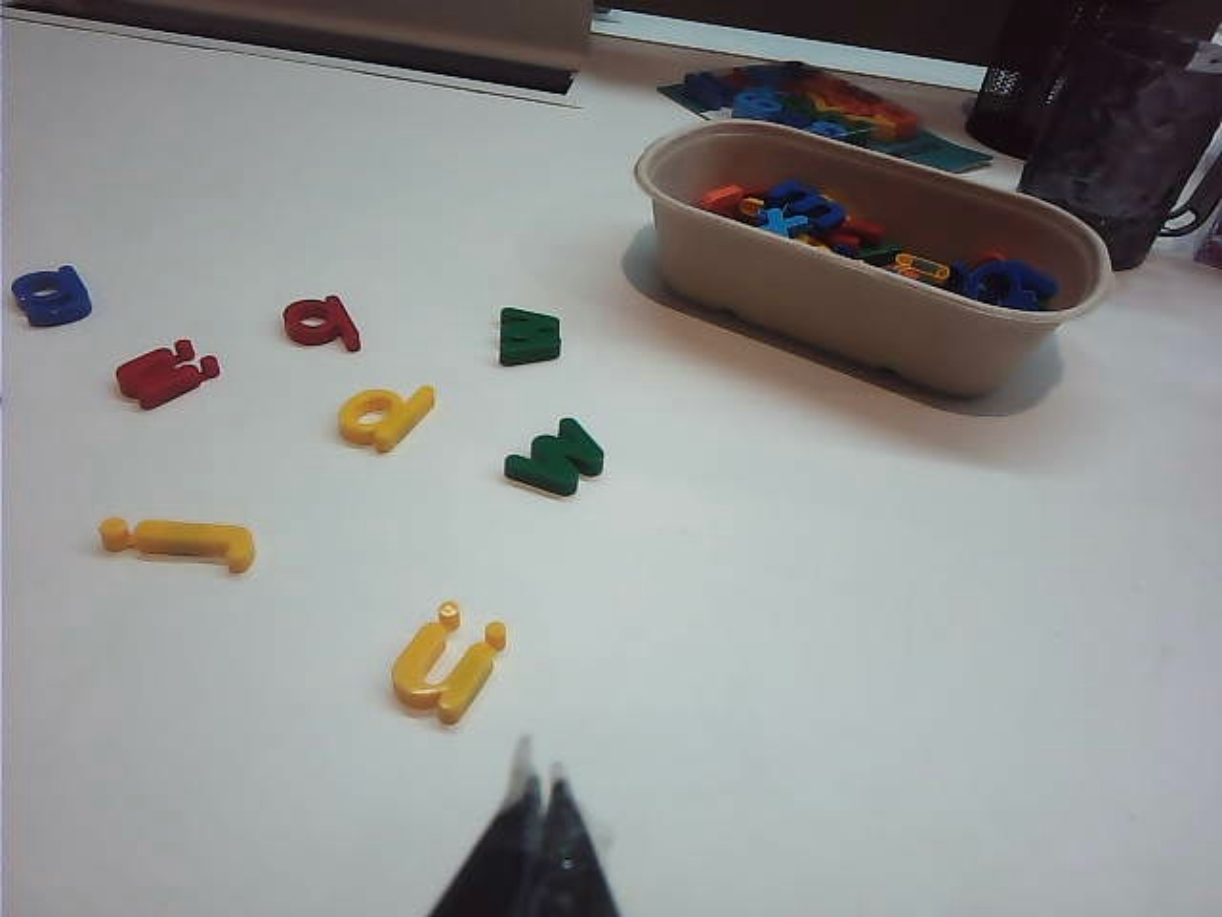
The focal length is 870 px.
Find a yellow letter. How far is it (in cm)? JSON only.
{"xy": [445, 665], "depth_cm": 22.3}
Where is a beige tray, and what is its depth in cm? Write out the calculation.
Position in the image: (841, 306)
Edges: (649, 197), (1066, 318)
Size in pixels = √((1066 - 649)² + (318 - 197)²) = 434 px
Physical size ≈ 15.5 cm
Depth = focal length × physical size / size in pixels = 870 × 15.5 / 434 = 31.1 cm
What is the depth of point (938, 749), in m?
0.221
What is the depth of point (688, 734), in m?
0.216
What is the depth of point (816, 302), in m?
0.332
